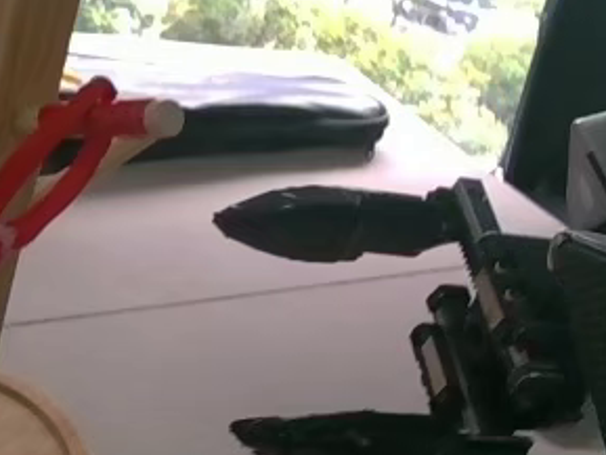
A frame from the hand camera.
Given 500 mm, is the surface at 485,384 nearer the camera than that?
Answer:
Yes
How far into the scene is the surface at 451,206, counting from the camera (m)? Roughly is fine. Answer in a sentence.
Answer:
Seen from the camera, the surface at 451,206 lies at a depth of 0.30 m.
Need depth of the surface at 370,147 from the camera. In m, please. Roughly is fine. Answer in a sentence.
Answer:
The camera is separated from the surface at 370,147 by 0.76 m.
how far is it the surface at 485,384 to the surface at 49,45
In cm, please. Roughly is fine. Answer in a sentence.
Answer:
The direct distance between the surface at 485,384 and the surface at 49,45 works out to 16 cm.
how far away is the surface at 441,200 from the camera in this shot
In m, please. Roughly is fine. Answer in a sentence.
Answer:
The z-distance from the camera to the surface at 441,200 is 0.30 m.
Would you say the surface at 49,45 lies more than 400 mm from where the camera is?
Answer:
No
